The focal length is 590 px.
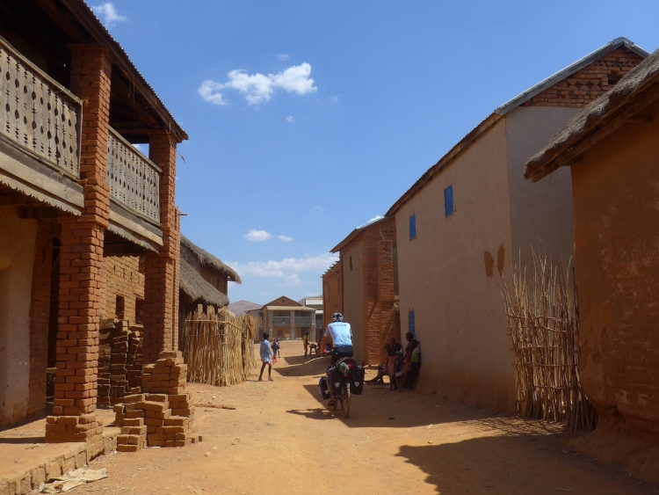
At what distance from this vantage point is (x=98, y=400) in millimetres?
11258

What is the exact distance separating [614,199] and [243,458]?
5.36 metres

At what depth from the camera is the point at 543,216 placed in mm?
10531

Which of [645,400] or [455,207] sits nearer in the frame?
[645,400]

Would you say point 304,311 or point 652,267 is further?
point 304,311

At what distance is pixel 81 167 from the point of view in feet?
25.2

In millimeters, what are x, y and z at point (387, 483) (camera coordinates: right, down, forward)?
(589, 2412, 5996)

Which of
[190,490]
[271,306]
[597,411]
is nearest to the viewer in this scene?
[190,490]

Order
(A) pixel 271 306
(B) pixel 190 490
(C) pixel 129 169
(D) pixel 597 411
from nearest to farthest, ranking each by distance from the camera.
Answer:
(B) pixel 190 490 → (D) pixel 597 411 → (C) pixel 129 169 → (A) pixel 271 306

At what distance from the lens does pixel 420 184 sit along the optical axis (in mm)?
16062

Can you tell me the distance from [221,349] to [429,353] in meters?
5.93

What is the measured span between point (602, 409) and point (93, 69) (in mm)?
7810

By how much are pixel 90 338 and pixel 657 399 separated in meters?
6.52

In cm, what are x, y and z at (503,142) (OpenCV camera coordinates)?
(323, -195, 1090)

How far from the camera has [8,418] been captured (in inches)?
332

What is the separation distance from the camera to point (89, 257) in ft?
24.2

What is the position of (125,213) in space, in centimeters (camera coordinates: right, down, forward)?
(-316, -53, 905)

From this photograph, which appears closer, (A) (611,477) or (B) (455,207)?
(A) (611,477)

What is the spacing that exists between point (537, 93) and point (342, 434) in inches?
280

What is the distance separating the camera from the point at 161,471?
6266mm

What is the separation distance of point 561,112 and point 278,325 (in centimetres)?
6215

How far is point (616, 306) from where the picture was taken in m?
6.95

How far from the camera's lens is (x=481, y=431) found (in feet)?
29.2
